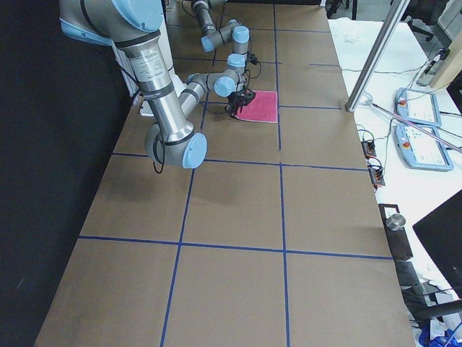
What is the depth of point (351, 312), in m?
0.89
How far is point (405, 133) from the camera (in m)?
1.45
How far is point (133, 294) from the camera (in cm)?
91.6
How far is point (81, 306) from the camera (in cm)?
89.8
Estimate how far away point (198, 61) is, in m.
1.70
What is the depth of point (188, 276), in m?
0.95
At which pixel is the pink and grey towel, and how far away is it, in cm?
(263, 107), 144.8 cm
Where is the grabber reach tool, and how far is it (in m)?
(365, 99), 1.631 m
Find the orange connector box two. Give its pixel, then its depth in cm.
(375, 171), 129.0 cm
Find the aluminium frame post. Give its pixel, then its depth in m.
(364, 79), 1.264 m
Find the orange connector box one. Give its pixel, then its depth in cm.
(369, 147), 137.4 cm
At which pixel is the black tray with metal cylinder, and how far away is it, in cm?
(398, 240), 106.7 cm
